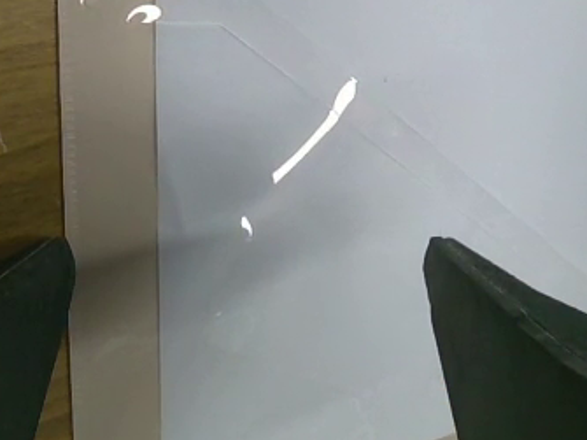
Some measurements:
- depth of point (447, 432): 0.248 metres.
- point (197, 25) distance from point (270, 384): 0.102 metres.
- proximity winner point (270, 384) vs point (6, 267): Point (6, 267).
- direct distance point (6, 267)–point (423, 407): 0.158 metres.
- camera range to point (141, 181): 0.159 metres.
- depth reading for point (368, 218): 0.201 metres.
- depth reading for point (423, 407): 0.237 metres.
